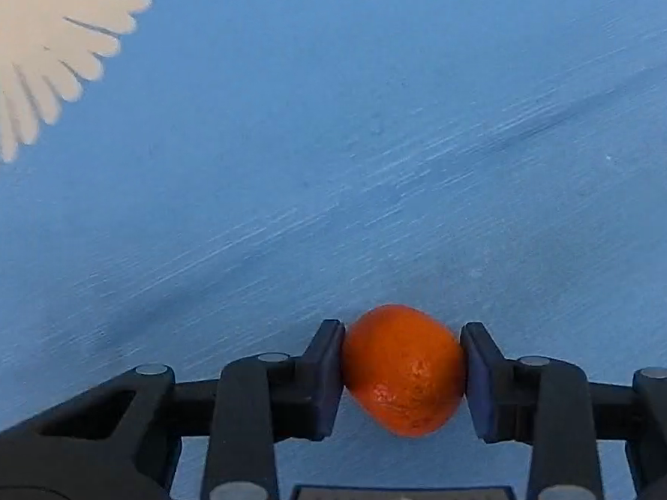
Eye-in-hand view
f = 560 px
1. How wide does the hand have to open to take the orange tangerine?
Best guess: 34 millimeters.
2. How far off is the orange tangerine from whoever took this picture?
I'd say 127 millimeters.
